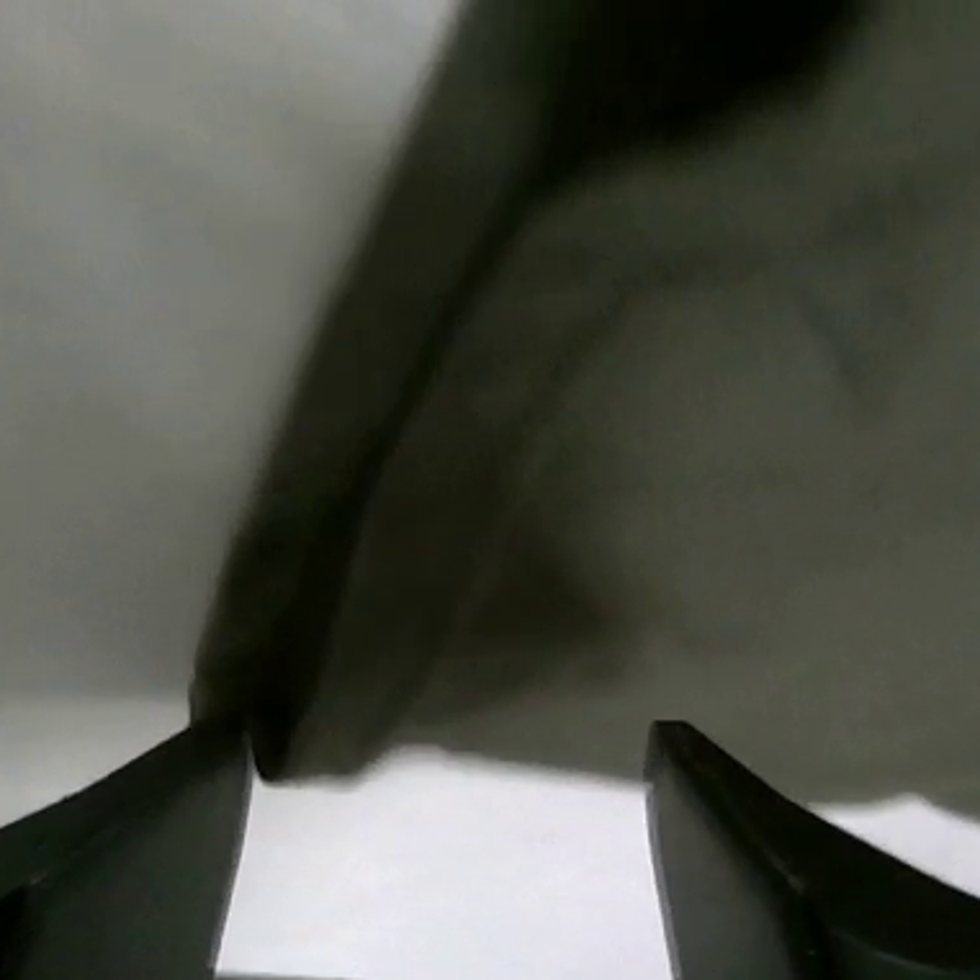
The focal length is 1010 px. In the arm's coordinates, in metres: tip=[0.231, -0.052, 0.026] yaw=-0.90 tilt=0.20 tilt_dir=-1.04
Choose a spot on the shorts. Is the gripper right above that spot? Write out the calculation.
Shorts: pixel (780, 438)
Going straight down, the gripper lands at: (429, 671)
Gap right in the image ~ 0.046 m
Gap up in the image ~ 0.042 m
Image right, in the arm's axes = (cos(yaw), sin(yaw)) = (cos(-0.90), sin(-0.90)) = (0.622, -0.783)
Image up, in the arm's axes = (-sin(yaw), cos(yaw)) = (0.783, 0.622)
Move = gap right * image right + gap up * image up = 0.046 * (0.622, -0.783) + 0.042 * (0.783, 0.622) = (0.061, -0.010) m
New position = tip + move = (0.231, -0.052) + (0.061, -0.010) = (0.292, -0.062) m
Length of the move = sqrt(0.061**2 + (-0.010)**2) = 0.062 m
Lined up (within 0.02 m)? 0.062 >= 0.02, so no
